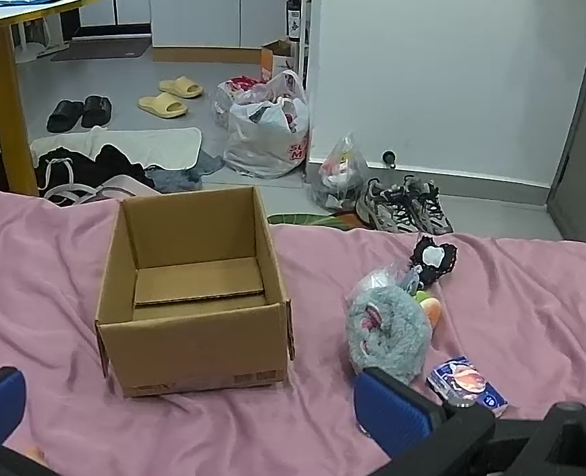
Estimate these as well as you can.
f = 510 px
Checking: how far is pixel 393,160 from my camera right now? Roughly 157.9 centimeters.
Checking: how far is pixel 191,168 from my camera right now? Roughly 163.4 centimeters.
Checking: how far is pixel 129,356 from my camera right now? Roughly 37.8 centimeters.
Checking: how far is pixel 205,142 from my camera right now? Roughly 178.9 centimeters.
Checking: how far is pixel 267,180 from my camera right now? Roughly 162.0 centimeters.
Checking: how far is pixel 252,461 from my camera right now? Roughly 37.7 centimeters.
